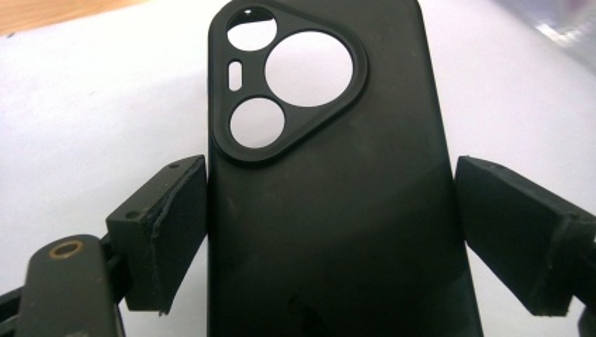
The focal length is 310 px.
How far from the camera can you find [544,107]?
216 mm

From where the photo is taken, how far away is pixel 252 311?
78 mm

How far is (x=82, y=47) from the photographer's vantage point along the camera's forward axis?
20.1cm

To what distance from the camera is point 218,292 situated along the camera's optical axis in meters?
0.080

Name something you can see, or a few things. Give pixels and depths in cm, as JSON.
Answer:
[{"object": "case", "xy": [331, 141], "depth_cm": 8.6}]

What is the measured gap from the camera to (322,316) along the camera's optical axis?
76mm

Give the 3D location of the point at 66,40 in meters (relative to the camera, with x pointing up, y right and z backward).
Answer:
(0.086, -0.154, -0.203)

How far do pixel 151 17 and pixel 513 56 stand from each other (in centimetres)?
28.0

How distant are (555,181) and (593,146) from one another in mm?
48

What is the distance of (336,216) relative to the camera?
8.1cm

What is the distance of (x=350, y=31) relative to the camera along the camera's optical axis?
0.094 metres

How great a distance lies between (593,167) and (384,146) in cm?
19.9

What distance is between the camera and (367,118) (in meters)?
0.088

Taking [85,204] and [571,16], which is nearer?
[85,204]

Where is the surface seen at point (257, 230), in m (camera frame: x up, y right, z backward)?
(-0.017, -0.010, -0.082)

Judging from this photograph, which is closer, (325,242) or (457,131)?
(325,242)

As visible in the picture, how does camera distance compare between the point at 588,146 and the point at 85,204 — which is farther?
the point at 588,146

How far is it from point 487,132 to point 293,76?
0.441 feet
